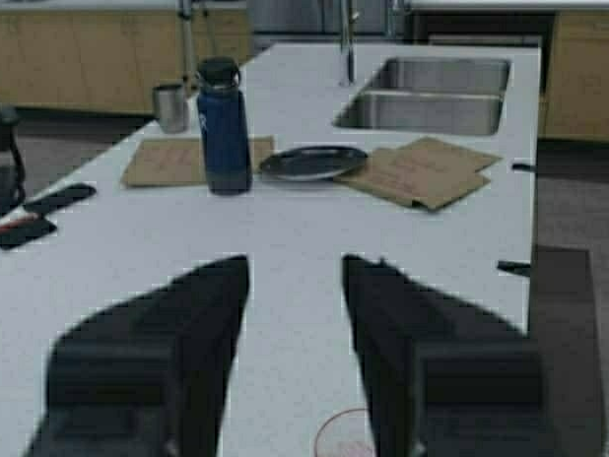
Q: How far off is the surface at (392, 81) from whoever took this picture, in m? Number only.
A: 2.008
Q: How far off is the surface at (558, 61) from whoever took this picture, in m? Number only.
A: 3.175
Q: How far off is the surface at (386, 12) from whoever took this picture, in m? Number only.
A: 3.051
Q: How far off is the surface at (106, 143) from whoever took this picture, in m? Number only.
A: 3.748
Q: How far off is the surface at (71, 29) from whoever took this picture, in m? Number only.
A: 3.643
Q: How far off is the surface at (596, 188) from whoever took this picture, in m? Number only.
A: 3.015
